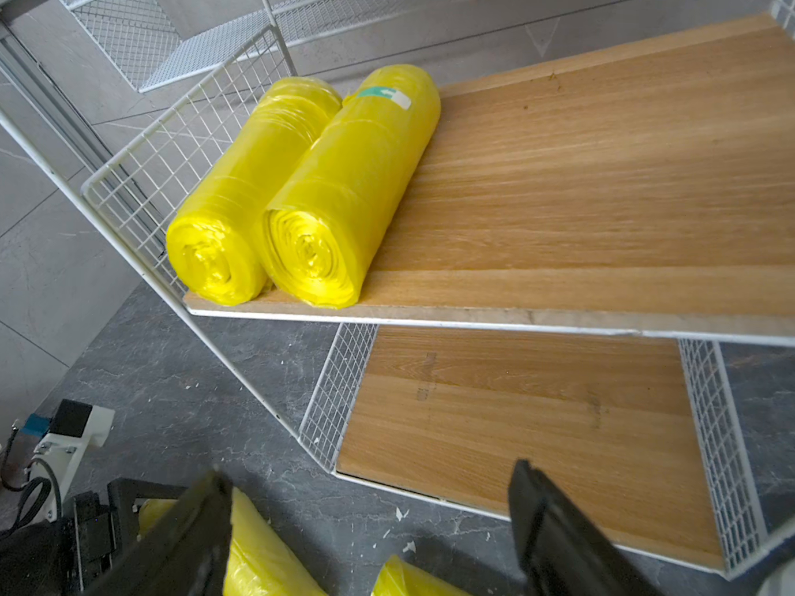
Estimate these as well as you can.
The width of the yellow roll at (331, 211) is 1.8 inches.
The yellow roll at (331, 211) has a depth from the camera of 5.7 inches.
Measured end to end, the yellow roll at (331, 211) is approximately 5.1 inches.
